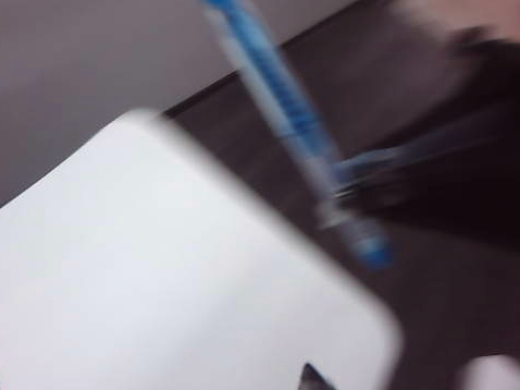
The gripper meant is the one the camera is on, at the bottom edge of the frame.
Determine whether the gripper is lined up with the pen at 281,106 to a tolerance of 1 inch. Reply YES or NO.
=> NO.
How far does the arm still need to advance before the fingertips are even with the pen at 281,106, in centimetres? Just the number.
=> 9.4
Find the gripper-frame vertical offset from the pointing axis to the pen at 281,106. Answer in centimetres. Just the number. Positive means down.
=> -2.1
